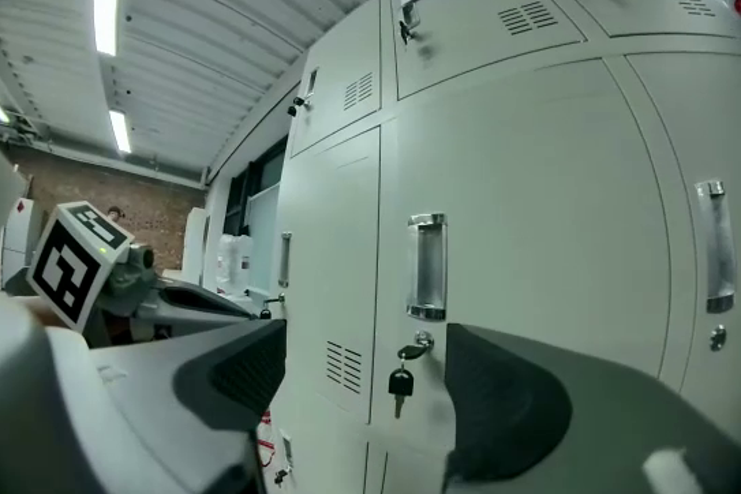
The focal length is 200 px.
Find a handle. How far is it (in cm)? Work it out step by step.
Pixel: (427, 265)
Edges: (427, 214), (427, 318)
Size in the image = 318 - 214 = 104 px
Actual size ≈ 10.9 cm
Distance from the camera = focal length · actual size / size in the image = 200 · 10.9 / 104 = 21.0 cm
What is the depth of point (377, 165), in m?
0.275
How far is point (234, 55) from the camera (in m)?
1.365
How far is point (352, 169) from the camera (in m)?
0.305
